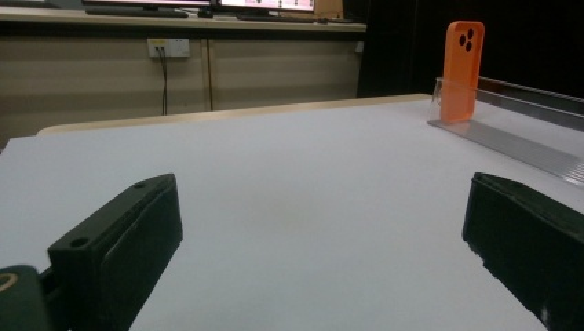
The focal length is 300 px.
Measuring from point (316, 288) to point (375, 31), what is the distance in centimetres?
140.7

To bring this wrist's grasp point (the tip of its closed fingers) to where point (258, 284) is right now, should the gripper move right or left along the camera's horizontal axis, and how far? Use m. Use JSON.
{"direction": "left", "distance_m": 0.031}

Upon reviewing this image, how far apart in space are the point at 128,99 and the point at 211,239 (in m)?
1.315

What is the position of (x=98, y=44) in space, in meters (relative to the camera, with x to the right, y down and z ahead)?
(-0.759, -0.474, 1.166)

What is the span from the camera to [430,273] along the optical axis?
0.205 metres

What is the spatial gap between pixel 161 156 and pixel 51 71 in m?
1.172

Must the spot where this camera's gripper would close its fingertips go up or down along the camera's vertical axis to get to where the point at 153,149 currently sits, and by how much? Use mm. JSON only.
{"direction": "up", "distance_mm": 24}

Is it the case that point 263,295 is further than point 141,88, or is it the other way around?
point 141,88

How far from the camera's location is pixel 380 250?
0.724 feet

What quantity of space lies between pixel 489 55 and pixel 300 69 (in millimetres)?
904

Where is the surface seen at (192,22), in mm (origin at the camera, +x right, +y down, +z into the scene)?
(-416, -598, 1247)

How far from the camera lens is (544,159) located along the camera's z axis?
37.0cm

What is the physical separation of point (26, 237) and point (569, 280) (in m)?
0.286

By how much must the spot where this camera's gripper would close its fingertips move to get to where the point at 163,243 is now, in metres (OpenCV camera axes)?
(-0.045, 0.015, -0.032)

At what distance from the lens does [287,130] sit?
0.415 meters

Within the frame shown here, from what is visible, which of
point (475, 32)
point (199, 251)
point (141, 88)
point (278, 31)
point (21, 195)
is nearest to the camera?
point (199, 251)

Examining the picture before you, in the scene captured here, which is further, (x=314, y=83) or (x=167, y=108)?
(x=314, y=83)

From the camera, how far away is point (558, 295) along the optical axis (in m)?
0.064

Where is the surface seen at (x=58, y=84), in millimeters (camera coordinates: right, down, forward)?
(-915, -316, 1164)

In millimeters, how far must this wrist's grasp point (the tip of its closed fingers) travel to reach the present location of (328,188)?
182

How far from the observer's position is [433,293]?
19.0cm

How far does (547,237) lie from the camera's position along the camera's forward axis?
6.5cm

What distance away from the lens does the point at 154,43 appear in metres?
1.247

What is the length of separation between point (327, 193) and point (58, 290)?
0.785ft

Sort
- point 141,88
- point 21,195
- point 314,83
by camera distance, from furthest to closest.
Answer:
1. point 314,83
2. point 141,88
3. point 21,195

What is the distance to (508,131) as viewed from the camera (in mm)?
401

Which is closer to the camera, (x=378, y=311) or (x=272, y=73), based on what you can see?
(x=378, y=311)
